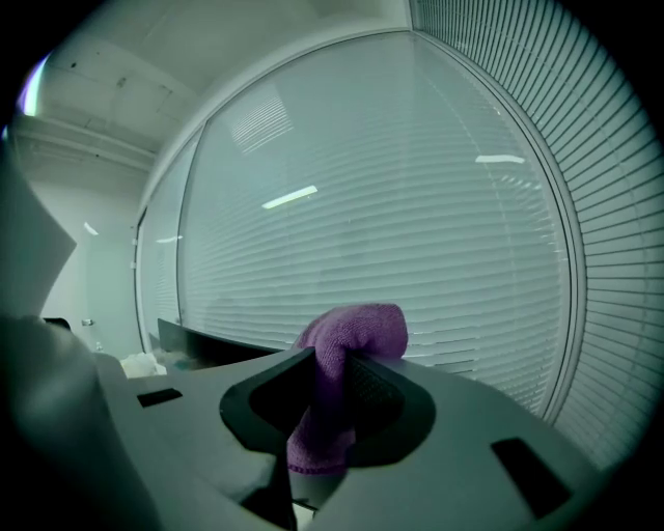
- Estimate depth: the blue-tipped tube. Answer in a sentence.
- I can't tell, because I don't see any blue-tipped tube.
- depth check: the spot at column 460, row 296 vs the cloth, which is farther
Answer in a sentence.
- In terms of distance to the camera, between the spot at column 460, row 296 and the cloth the larger belongs to the spot at column 460, row 296.
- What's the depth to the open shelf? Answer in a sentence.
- I don't see the open shelf anywhere in the frame.
